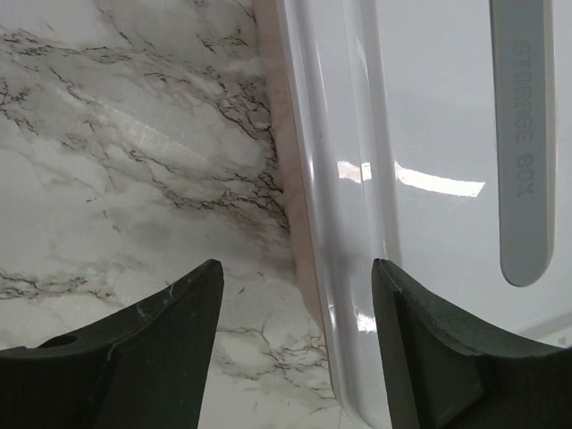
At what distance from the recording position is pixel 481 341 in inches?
2.67

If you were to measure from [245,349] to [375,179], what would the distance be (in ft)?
0.704

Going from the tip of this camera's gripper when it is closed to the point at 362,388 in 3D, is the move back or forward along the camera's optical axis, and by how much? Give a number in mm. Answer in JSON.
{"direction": "forward", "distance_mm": 19}

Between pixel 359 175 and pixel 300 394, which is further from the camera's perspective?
pixel 300 394

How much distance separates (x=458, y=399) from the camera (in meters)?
0.060

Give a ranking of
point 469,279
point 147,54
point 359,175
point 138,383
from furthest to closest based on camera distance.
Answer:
1. point 147,54
2. point 469,279
3. point 359,175
4. point 138,383

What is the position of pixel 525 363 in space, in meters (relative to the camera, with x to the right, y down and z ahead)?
(0.028, 0.017, 0.042)

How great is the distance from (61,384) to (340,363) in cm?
13.4

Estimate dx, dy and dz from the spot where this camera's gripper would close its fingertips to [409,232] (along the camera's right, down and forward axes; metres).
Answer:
(0.049, -0.012, 0.018)

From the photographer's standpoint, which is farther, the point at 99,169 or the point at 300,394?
the point at 300,394

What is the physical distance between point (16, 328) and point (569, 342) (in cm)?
34.9

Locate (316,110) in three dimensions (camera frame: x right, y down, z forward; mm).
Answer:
(12, -40, 149)

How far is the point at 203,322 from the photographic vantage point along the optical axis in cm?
12.0

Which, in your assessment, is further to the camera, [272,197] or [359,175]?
[272,197]

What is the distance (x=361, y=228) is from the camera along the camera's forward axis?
0.520 feet

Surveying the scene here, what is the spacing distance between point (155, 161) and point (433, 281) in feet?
0.679

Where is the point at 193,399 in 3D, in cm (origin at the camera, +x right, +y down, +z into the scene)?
(-2.6, 5.3, 11.1)

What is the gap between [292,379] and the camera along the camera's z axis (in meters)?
0.333

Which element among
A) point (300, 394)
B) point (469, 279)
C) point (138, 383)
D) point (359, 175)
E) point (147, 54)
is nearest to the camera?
point (138, 383)

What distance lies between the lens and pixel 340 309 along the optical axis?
0.533 feet

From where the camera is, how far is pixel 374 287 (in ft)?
0.449

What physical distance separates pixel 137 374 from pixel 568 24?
0.234 meters

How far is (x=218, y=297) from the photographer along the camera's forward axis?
0.140 m

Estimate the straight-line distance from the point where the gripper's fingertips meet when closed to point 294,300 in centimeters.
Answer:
18.4

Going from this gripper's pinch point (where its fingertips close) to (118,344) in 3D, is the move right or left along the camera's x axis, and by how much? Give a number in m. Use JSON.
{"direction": "left", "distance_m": 0.036}

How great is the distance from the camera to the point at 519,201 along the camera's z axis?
0.183 m

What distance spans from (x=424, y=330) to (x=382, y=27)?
12.6 cm
